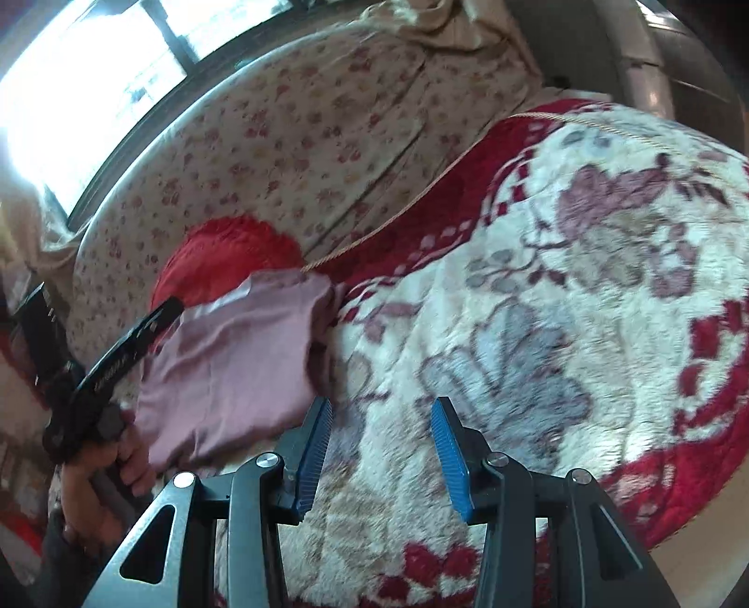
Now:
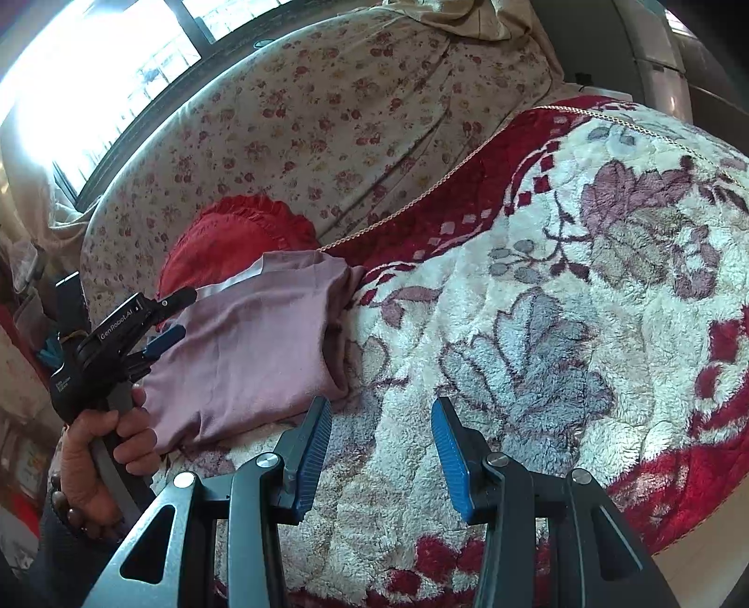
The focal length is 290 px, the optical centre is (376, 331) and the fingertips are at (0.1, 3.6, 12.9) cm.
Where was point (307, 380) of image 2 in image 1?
[296, 396]
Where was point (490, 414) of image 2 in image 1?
[470, 424]
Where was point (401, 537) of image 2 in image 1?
[388, 544]
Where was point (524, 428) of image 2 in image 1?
[503, 436]
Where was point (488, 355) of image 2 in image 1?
[466, 366]
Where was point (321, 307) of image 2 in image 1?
[306, 325]
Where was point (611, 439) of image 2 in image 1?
[590, 443]
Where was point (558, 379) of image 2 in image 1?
[534, 387]
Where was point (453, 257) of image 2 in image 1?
[432, 271]
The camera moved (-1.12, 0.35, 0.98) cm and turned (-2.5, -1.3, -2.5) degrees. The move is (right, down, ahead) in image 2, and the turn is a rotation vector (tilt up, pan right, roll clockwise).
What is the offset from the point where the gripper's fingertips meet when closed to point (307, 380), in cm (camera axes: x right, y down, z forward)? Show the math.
Same point in image 1: (296, 396)
Lens distortion: small
With the camera's turn undone = (296, 396) rotated by (2.5, 1.3, 2.5) degrees = (301, 379)
Disparity in x = 301 - 307 = -6 px, too small to triangulate
Estimated depth ~ 24.9 cm
Right of the camera ~ -6.1 cm
Down from the camera ~ 4.3 cm
Offset = (right, down, depth) - fingertips = (-6.1, 4.3, 24.9) - (0.1, 3.6, 12.9) = (-6.2, 0.7, 12.0) cm
Would the fingertips close on that exact spot? no
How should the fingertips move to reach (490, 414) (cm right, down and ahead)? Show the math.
Same point in image 1: (470, 424)
Lens distortion: too large to triangulate
Estimated depth ~ 19.1 cm
Right of the camera ~ 8.2 cm
Down from the camera ~ 6.0 cm
Offset = (right, down, depth) - fingertips = (8.2, 6.0, 19.1) - (0.1, 3.6, 12.9) = (8.1, 2.4, 6.2) cm
Would the fingertips close on that exact spot? no
